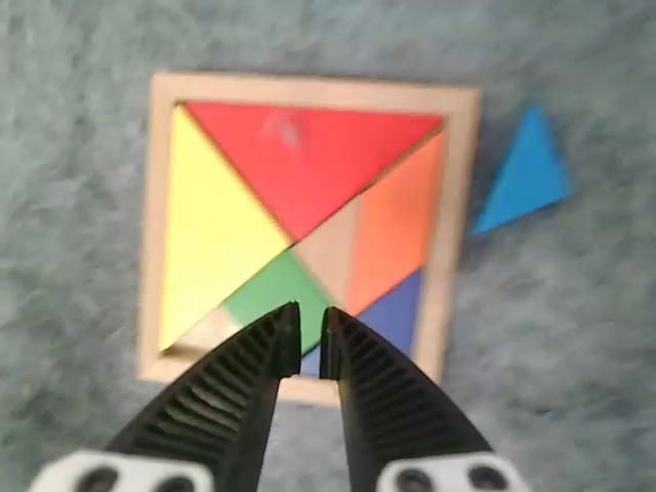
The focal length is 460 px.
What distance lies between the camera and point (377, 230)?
0.558 ft

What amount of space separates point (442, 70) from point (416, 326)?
95 mm

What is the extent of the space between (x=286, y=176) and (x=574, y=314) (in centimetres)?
11.8

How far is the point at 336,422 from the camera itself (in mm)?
190

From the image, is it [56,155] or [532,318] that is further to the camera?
[56,155]

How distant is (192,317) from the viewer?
0.188 m

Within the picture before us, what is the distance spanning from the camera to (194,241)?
0.185 meters

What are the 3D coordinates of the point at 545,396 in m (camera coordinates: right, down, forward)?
(0.085, 0.059, 0.177)

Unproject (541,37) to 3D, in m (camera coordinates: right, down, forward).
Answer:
(0.076, -0.070, 0.162)

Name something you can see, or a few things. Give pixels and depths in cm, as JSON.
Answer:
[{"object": "light blue triangle", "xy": [523, 169], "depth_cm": 16.2}, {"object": "red triangle", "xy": [309, 158], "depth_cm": 17.1}, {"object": "yellow triangle", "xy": [210, 231], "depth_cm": 18.3}, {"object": "square wooden tray", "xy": [309, 91], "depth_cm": 16.8}]

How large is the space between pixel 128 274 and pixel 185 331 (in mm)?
36

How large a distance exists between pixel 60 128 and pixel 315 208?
0.377ft

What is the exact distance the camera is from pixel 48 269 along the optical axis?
204mm

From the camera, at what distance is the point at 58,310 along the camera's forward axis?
0.673ft

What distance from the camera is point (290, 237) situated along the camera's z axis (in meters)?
0.176

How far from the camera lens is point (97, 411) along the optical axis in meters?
0.206

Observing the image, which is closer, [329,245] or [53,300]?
[329,245]
